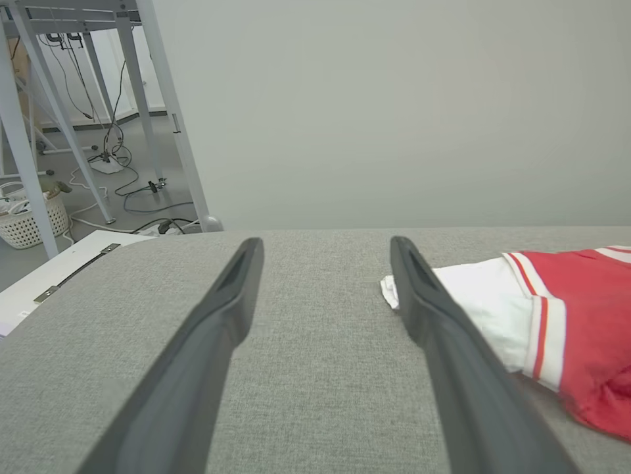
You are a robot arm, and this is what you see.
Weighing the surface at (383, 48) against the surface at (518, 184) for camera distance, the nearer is the surface at (383, 48).
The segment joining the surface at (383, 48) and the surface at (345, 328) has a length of 0.41 metres.
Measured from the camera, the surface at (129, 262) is 0.36 metres away.
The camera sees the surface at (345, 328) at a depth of 0.24 metres.
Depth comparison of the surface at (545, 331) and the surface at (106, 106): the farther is the surface at (106, 106).
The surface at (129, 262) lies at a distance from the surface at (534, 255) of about 0.42 metres.
